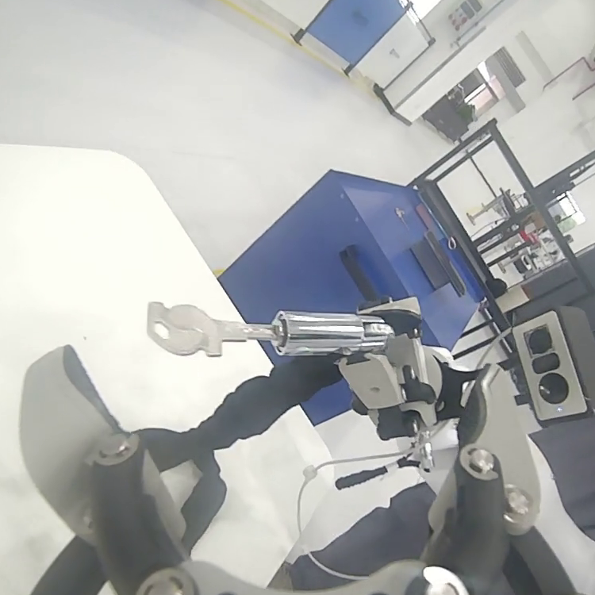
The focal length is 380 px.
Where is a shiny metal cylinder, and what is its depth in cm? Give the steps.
Pixel: (305, 335)
Endpoints: (332, 313), (332, 352)
Span in pixels = 352 − 313 = 39 px
Real span ≈ 1.6 cm
Depth = focal length × real span / span in pixels = 380 × 1.6 / 39 = 15.6 cm
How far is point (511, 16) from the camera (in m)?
4.542
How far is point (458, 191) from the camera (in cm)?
541.8
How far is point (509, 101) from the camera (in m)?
5.748
